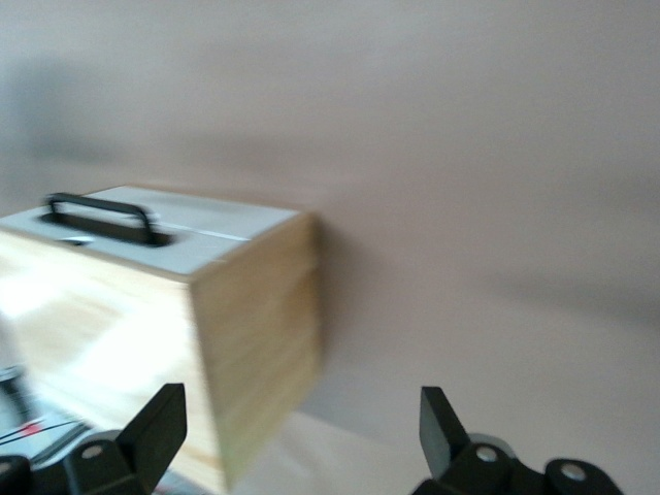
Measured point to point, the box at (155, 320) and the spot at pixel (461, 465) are 0.30 m apart.
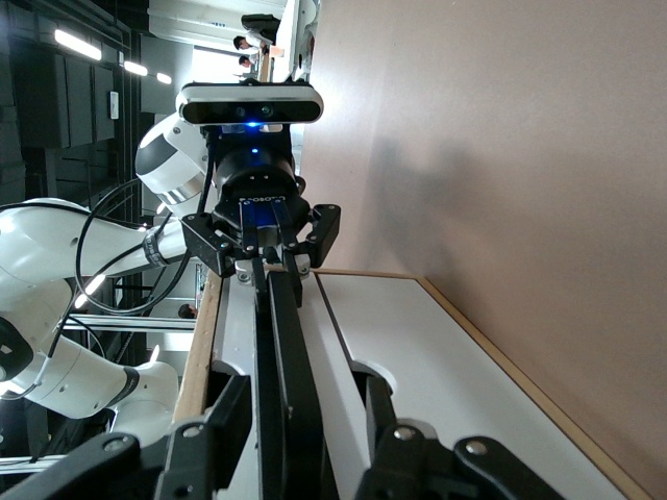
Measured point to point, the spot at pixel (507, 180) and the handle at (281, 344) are 0.18 m apart.
